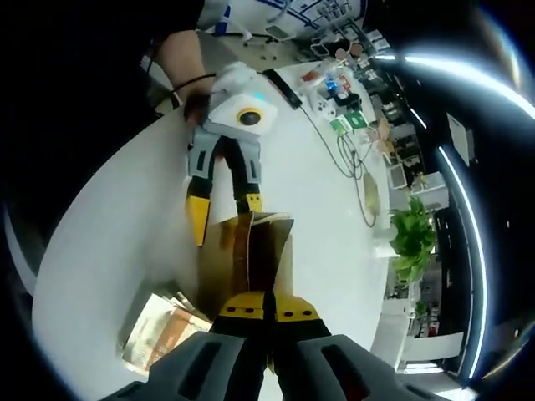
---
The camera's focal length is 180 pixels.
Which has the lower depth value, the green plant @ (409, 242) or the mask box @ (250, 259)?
The mask box
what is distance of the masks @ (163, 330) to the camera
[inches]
5.3in
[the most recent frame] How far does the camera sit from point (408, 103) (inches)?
144.6in
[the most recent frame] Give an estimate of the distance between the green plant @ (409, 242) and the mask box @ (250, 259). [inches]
28.2in
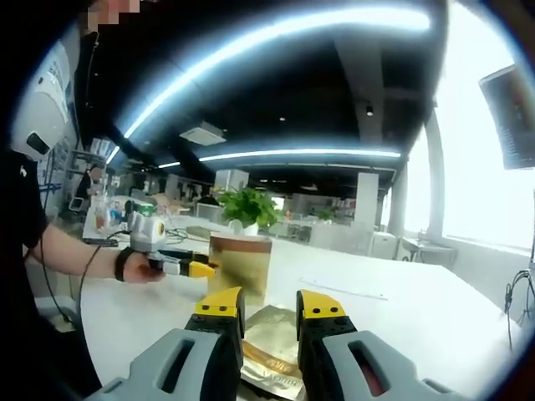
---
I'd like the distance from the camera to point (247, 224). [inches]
37.2in
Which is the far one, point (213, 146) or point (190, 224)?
Point (213, 146)
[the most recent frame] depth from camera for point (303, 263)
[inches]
28.6in
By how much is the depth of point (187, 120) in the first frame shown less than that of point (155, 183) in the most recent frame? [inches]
188.0in
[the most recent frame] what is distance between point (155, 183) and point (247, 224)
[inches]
226.8in
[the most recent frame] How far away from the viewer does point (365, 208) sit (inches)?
195.2in
